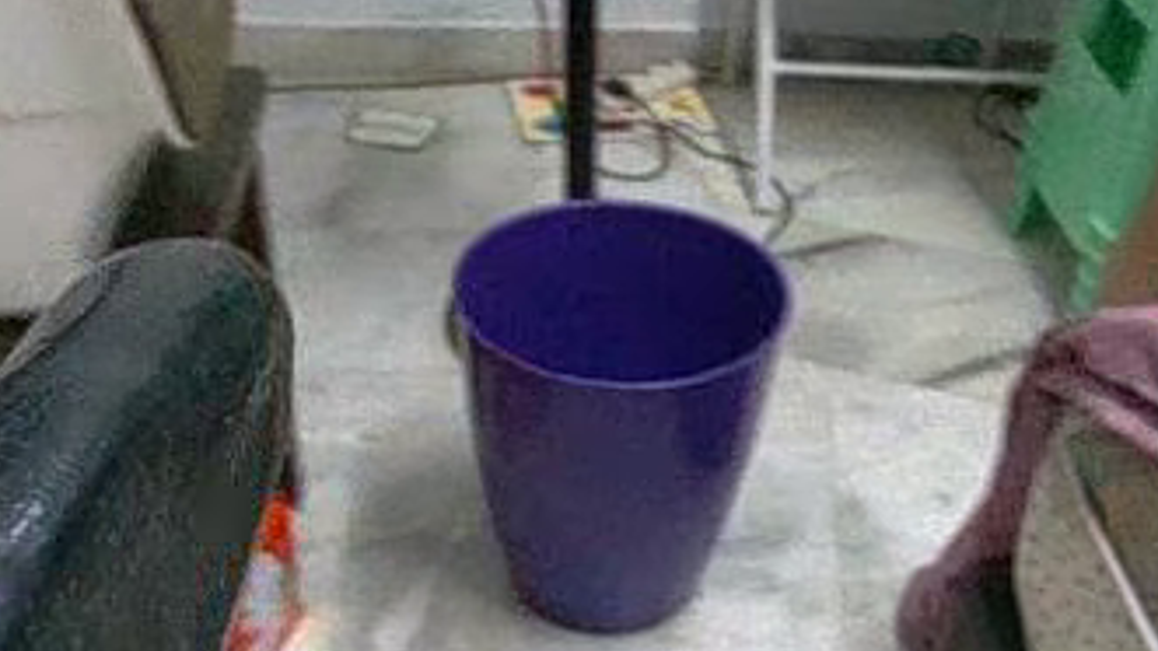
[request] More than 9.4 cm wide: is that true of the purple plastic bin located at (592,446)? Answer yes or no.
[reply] Yes.
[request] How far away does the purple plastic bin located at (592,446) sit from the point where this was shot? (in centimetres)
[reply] 99.6 cm.
